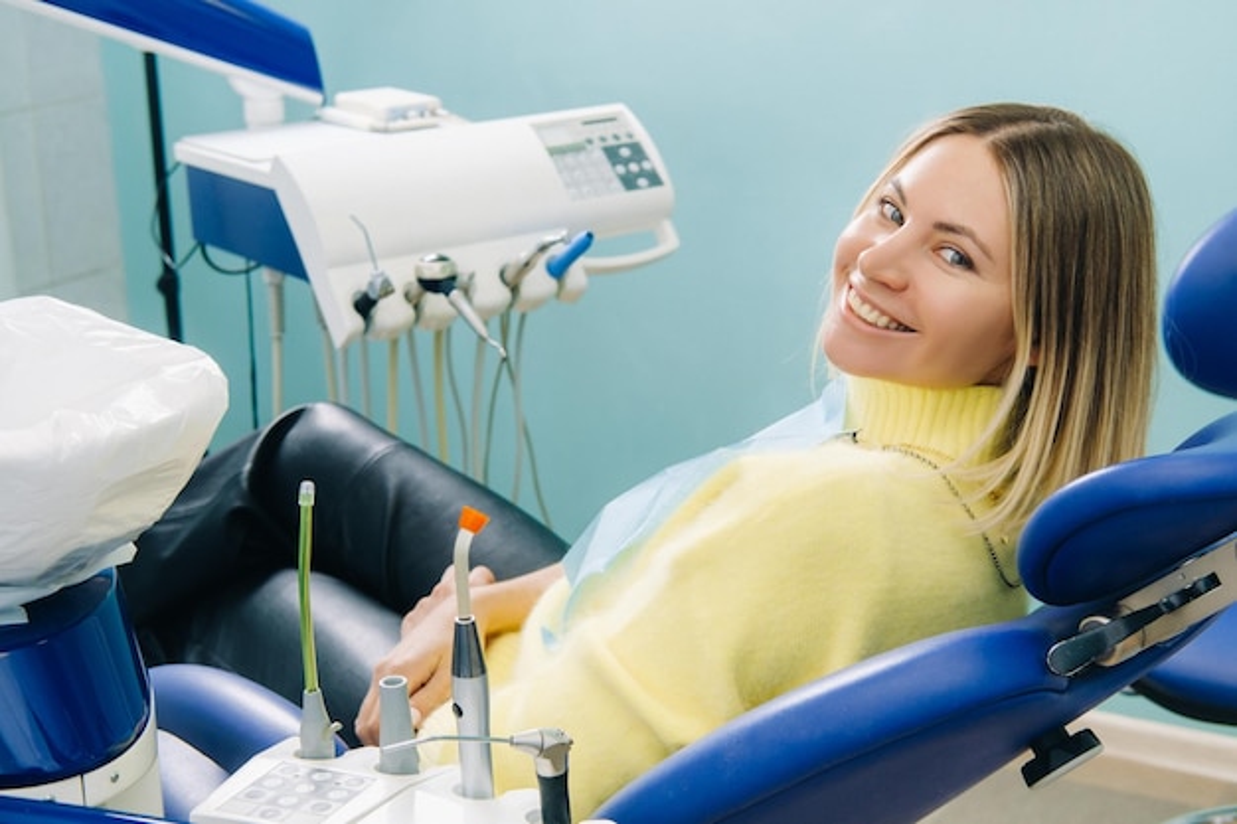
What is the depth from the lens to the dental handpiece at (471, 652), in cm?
104.6
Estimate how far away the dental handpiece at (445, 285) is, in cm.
214.8
